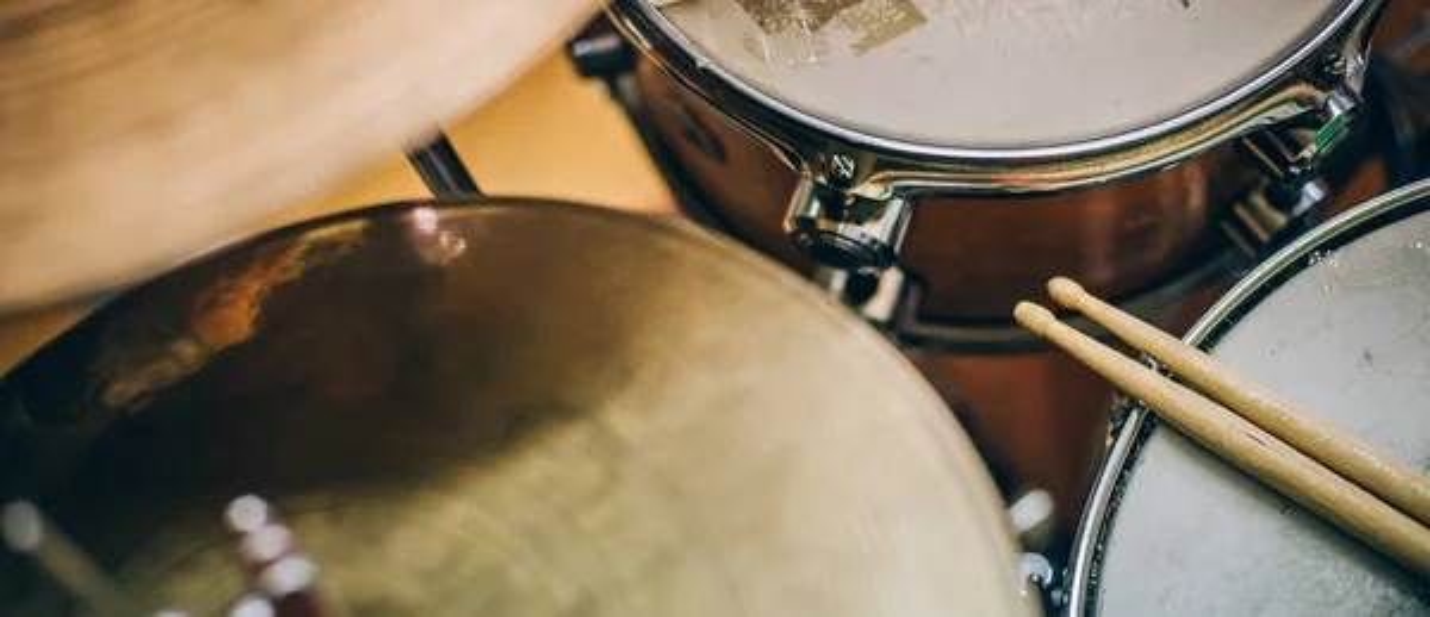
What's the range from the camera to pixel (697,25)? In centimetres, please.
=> 57.9
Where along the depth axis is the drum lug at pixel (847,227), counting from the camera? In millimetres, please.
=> 569
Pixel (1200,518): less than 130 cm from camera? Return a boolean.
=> true
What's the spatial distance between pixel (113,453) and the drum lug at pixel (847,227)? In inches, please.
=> 10.9
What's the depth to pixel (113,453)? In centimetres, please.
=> 50.9
